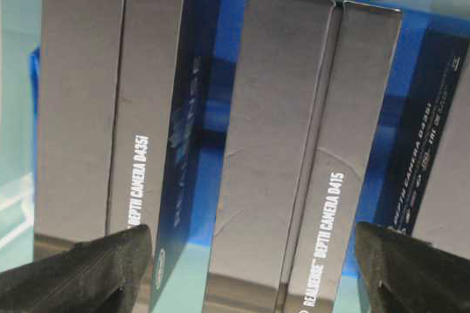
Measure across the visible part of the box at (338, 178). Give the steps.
Physical size: about 1.9 cm
Edge pixels: (311, 173), (362, 183)
Apparent size = sqrt((362 - 311)^2 + (183 - 173)^2) = 52 px
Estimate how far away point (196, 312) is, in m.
0.350
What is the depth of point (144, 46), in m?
0.200
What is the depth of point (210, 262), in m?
0.226
